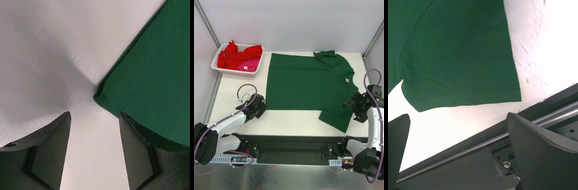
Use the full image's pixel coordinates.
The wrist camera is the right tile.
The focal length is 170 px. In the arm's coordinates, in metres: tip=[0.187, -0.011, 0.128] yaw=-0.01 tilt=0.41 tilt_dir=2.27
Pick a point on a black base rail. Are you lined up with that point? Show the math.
Black base rail: pixel (493, 143)
Going straight down, the gripper lands at: (480, 66)
Offset right in the image ≈ 0.034 m
Offset up in the image ≈ -0.160 m
Image right, in the arm's axes = (cos(yaw), sin(yaw)) = (cos(-0.01), sin(-0.01)) = (1.000, -0.010)
Image up, in the arm's axes = (-sin(yaw), cos(yaw)) = (0.010, 1.000)
Move = offset right × image right + offset up × image up = 0.034 × (1.000, -0.010) + (-0.160) × (0.010, 1.000) = (0.032, -0.160) m
Target = tip + move = (0.187, -0.011) + (0.032, -0.160) = (0.219, -0.171) m
Length of the move = √(0.032² + (-0.160)²) = 0.163 m
Lined up (within 0.02 m)? 0.163 ≥ 0.02, so no
